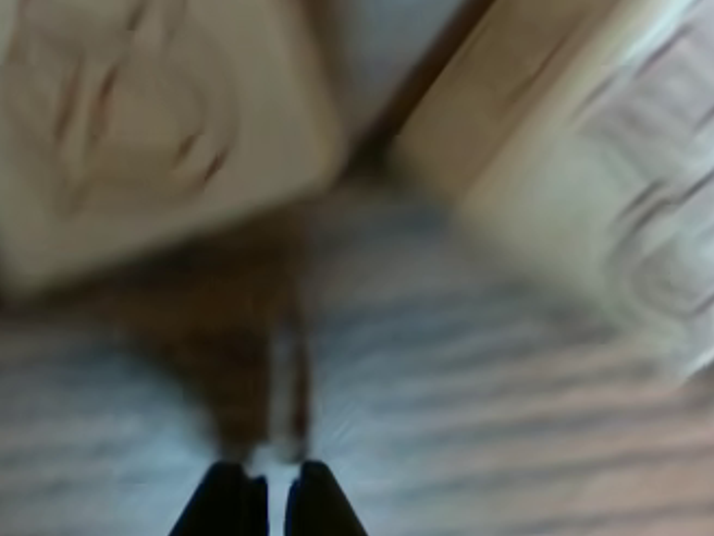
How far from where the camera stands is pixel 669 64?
0.059m

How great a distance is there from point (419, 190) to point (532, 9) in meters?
0.027

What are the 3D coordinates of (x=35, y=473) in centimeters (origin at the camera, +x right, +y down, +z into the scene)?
(-4.7, 3.1, 10.0)

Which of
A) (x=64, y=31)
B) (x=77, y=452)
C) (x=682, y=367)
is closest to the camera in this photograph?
(x=64, y=31)

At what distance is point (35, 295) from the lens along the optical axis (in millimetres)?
89

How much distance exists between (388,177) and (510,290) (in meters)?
0.024

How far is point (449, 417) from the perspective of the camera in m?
0.106

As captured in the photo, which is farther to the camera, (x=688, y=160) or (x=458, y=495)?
(x=458, y=495)

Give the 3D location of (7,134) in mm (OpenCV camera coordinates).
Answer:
(-27, -10, 52)

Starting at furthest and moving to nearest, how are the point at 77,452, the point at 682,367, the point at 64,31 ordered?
the point at 77,452 → the point at 682,367 → the point at 64,31

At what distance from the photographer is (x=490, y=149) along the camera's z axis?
6.4cm

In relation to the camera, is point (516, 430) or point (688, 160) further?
point (516, 430)

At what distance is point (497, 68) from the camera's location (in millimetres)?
72

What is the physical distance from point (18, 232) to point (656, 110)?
53mm

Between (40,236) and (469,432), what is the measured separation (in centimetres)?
7.2

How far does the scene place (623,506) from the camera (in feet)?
0.385

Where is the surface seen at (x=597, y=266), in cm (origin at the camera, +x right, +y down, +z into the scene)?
(2.1, 0.0, 6.5)

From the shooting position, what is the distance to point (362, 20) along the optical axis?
0.272 feet

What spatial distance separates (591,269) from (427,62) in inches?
1.35

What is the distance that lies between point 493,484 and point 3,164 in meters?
0.087

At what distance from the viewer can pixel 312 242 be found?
0.093 metres

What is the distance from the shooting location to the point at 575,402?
0.108 m

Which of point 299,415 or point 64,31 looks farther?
point 299,415
